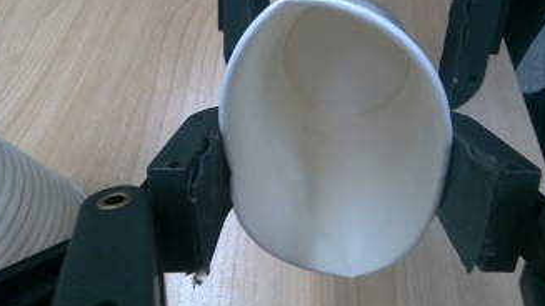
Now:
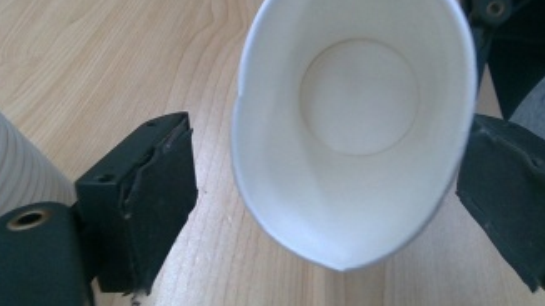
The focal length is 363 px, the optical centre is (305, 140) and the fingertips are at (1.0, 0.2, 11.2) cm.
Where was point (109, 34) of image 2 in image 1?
[87, 20]
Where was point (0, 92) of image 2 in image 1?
out of view
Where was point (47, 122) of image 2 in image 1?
[37, 120]
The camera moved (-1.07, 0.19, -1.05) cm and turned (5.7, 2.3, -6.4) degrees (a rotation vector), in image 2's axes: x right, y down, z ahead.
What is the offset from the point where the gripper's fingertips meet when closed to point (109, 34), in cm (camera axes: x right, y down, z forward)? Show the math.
Match in image 1: (87, 20)
Lens distortion: small
Without the rotation = (87, 20) rotated by (-5.7, -2.3, 6.4) degrees = (87, 33)
Parallax in x = 87 - 109 = -22 px
Pixels from centre = 87 - 305 = -218 px
Depth = (focal length * move right - pixels from centre * move ahead) / parallax = (363 * (-1.07) - (-218) * (-1.05)) / (-22) = (-388.41 - 228.9) / (-22) = -617.31 / (-22) = 28.1 cm
Right of the camera ~ -15.4 cm
Down from the camera ~ -8.3 cm
From the fingertips = (right, down, depth) - fingertips = (-15.4, -8.3, 28.1) - (1.0, 0.2, 11.2) = (-16.4, -8.5, 16.9) cm
If I closed now, would that point be between the fingertips? no
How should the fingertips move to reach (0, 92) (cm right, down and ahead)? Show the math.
Match in image 1: out of view, so can't triangulate
Depth ~ 24.2 cm
Right of the camera ~ -20.5 cm
Down from the camera ~ -3.2 cm
From the fingertips = (right, down, depth) - fingertips = (-20.5, -3.2, 24.2) - (1.0, 0.2, 11.2) = (-21.5, -3.4, 13.0) cm
If I closed now, would that point be between the fingertips? no
